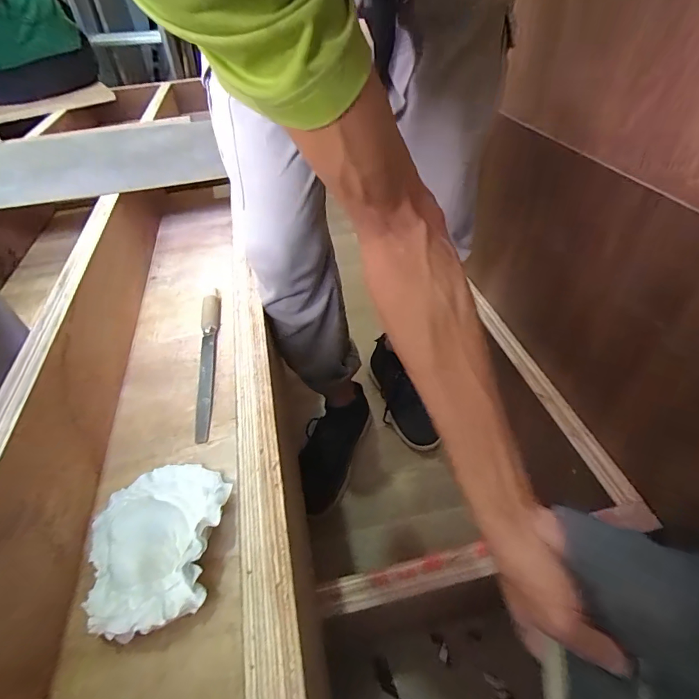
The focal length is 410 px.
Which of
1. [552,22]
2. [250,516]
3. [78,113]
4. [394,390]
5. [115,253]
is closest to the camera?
[250,516]

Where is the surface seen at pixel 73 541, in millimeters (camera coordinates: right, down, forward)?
(-291, 202, 428)

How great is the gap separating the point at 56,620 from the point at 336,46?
21.08 inches

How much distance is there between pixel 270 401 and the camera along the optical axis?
38.7cm

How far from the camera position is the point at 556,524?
30.6cm

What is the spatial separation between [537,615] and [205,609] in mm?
297

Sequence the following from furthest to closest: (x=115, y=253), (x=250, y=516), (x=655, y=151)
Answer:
(x=115, y=253) > (x=655, y=151) > (x=250, y=516)

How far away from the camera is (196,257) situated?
0.884m

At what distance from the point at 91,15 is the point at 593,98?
7.037 ft

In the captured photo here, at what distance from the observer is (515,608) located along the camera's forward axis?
0.943 feet

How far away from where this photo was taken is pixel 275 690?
0.233 meters

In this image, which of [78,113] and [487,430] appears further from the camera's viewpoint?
[78,113]

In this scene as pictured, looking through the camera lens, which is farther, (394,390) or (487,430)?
(394,390)

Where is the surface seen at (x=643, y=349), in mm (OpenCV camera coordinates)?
(342, 0, 473)

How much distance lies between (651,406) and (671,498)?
0.351 ft

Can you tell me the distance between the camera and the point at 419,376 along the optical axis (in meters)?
0.324

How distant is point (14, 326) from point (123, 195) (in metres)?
0.320

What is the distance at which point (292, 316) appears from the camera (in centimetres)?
51.4

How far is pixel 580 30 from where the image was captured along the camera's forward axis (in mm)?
478

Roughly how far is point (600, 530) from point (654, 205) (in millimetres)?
333

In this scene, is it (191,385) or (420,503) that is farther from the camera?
(420,503)

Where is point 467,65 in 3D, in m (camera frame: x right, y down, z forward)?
(0.129, -0.312, 0.448)

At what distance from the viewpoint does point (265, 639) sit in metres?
0.251
